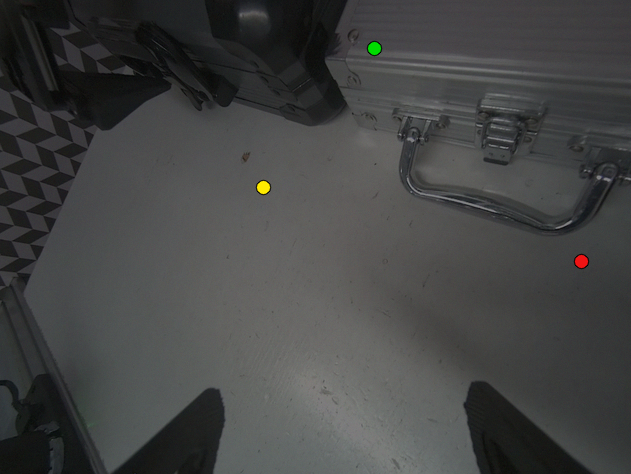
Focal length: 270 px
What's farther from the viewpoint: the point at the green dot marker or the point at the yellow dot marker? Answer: point at the yellow dot marker
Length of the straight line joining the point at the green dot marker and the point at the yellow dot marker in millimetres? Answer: 137
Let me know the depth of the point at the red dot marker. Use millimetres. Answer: 139
